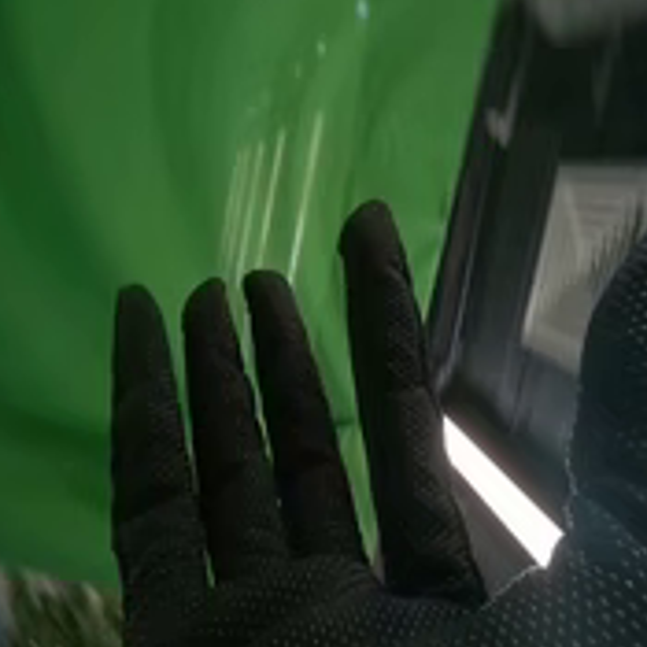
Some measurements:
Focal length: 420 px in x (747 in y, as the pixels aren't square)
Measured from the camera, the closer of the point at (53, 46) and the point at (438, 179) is the point at (53, 46).
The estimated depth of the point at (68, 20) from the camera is 107 centimeters.
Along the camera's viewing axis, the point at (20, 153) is 105 centimeters out.
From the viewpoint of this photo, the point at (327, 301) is 140 centimeters away.
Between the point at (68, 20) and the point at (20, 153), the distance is 23 centimeters.
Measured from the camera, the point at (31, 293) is 109 centimeters away.
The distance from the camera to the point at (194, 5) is 118 centimeters.
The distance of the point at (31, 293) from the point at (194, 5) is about 64 centimeters.
